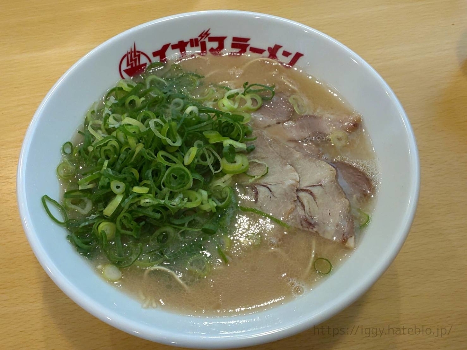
is the ramen noodle soup at [217, 186] closer than 17 cm to the camera
(Y/N) N
Of the two, the pork slice with fat marbling at [299, 191] and pixel [401, 228], which one is farther back? The pork slice with fat marbling at [299, 191], I'd say.
Based on this photo, what's the distance between the ramen noodle soup at [217, 186] and the pork slice with fat marbling at [299, 191]? Measure in centimeters. The distance is about 4 cm.
Tell me the distance between the camera and pixel [191, 253]. Measure in centimeters. It's roughly 24 cm from the lens.
I need the actual distance from pixel [401, 228] to pixel [206, 137], not the on-screen one. Measure in centimeters. Roughly 10 cm in a straight line.
I want to know how far pixel [175, 254] is from the camera. Measure in centimeters. It's 23 cm away.
